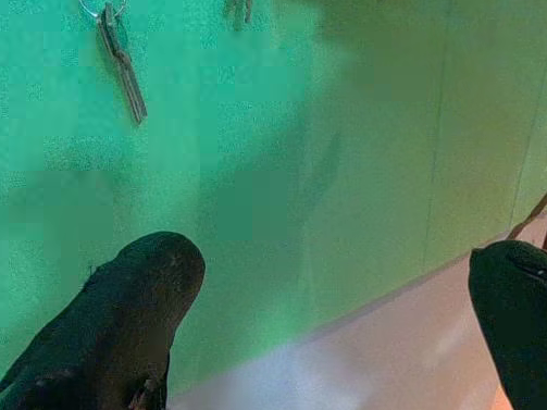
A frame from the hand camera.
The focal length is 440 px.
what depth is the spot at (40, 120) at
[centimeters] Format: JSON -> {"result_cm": 21.3}
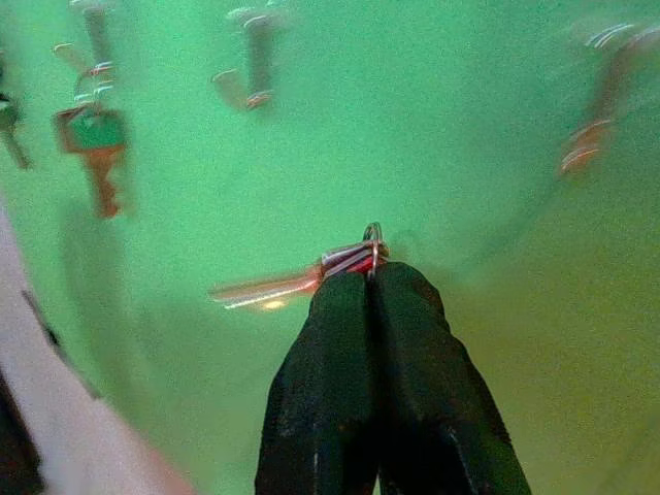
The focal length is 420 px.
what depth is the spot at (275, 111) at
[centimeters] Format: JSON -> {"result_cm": 16.2}
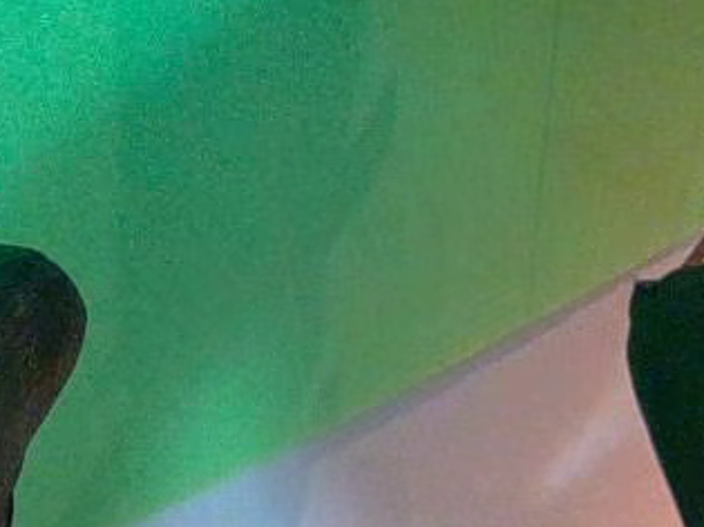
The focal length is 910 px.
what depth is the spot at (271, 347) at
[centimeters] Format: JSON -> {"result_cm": 34.5}
